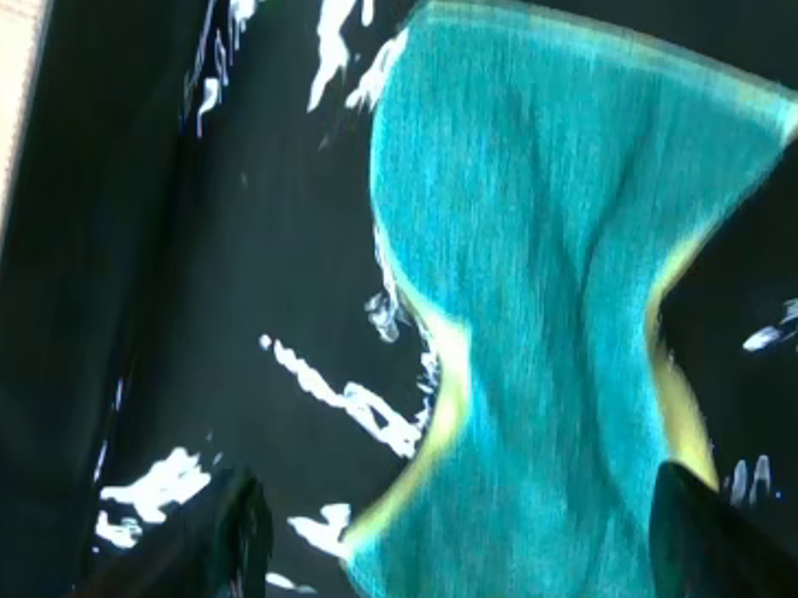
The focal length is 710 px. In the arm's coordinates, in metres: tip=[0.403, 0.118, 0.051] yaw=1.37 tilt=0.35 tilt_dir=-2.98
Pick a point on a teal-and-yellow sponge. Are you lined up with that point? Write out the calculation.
Teal-and-yellow sponge: pixel (557, 296)
Going straight down, the gripper lands at: (468, 445)
Error right in the picture ≈ 0.013 m
Error up in the picture ≈ 0.025 m
Picture right, in the arm's axes = (cos(yaw), sin(yaw)) = (cos(1.37), sin(1.37)) = (0.199, 0.980)
Picture up, in the arm's axes = (-sin(yaw), cos(yaw)) = (-0.980, 0.199)
Move = error right × picture right + error up × picture up = 0.013 × (0.199, 0.980) + 0.025 × (-0.980, 0.199) = (-0.022, 0.018) m
Target = tip + move = (0.403, 0.118) + (-0.022, 0.018) = (0.381, 0.136) m
Distance to move = √((-0.022)² + 0.018²) = 0.028 m
Lined up (within 0.02 m)? 0.028 ≥ 0.02, so no
